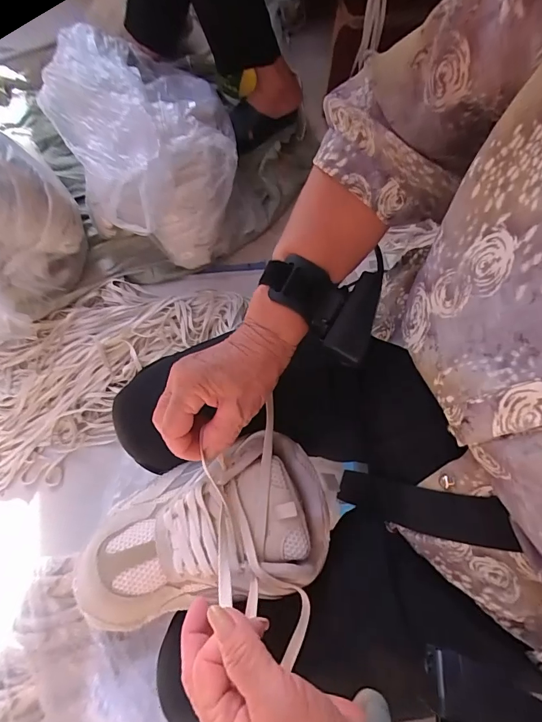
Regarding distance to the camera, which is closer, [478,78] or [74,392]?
[478,78]

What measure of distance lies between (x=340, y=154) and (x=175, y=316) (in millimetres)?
576

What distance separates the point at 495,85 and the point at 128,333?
700mm

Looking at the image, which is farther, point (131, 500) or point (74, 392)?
point (74, 392)

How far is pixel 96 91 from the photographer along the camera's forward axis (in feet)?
2.536

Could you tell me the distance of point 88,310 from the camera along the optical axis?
0.822 m

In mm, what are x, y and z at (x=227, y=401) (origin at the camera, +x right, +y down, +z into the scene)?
(-31, 28, 281)

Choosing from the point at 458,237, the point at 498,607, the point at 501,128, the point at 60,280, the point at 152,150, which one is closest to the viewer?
the point at 501,128

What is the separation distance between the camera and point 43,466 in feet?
2.537

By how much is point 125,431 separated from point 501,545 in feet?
1.057

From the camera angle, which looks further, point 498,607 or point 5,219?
point 5,219

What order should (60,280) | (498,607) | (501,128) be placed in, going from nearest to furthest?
(501,128)
(498,607)
(60,280)

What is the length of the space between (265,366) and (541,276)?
6.60 inches

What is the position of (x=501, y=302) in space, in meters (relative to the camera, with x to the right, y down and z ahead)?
(0.114, -0.029, 0.198)

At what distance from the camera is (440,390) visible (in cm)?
22.7

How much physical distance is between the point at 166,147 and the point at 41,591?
0.749 m

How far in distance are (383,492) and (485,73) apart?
11.22 inches

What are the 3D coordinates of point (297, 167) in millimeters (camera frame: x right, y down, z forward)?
(68, -488, 1007)

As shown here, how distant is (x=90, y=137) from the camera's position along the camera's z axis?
76.5cm

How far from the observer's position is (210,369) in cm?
27.9

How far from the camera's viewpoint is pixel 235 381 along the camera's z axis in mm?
276

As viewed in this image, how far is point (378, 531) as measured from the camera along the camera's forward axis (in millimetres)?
339

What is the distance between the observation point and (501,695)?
0.701 feet
